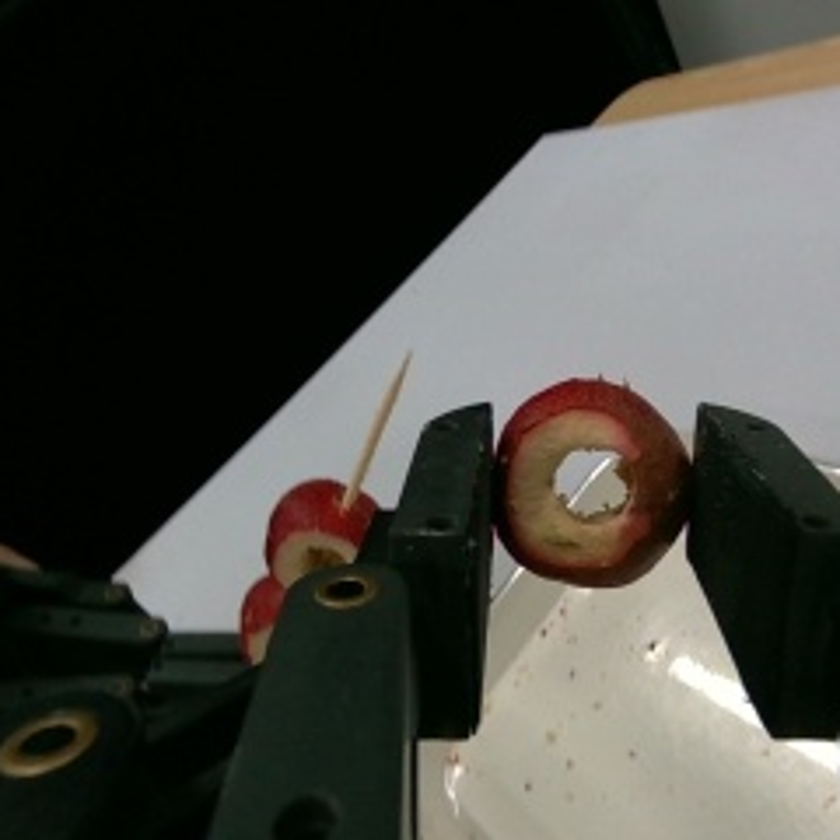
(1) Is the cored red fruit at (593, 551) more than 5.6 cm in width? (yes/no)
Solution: No
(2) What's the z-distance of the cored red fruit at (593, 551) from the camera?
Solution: 8.6 cm
